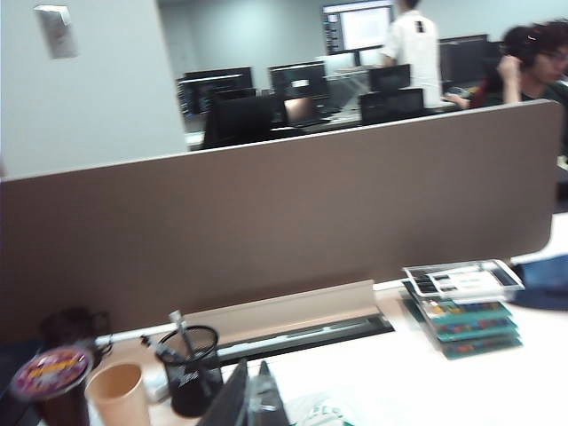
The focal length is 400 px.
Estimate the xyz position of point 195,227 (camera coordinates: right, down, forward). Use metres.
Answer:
(-0.174, 0.025, 0.729)

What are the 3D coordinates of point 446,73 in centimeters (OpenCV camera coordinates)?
(155.2, -141.0, 405.2)

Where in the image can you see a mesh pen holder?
[192, 373]

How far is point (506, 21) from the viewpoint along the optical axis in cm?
424.2

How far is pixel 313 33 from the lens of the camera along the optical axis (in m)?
4.45

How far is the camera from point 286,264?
0.78 meters

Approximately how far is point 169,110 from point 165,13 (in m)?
2.82

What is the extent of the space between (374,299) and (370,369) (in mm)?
176

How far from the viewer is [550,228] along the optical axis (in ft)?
2.83

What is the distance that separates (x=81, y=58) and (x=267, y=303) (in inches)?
66.43

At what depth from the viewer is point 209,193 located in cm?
71.2

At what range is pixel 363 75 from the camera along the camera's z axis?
371.3 cm

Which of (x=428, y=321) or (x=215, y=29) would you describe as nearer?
(x=428, y=321)

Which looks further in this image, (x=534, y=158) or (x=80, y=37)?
(x=80, y=37)

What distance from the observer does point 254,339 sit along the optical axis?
747 mm

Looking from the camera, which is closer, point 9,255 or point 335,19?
point 9,255

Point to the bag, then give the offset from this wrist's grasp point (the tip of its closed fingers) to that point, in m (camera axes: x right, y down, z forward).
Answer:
(323, 412), offset (0.039, 0.147, 0.282)

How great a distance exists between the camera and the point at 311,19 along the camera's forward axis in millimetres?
4401

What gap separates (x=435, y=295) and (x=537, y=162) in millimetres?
360
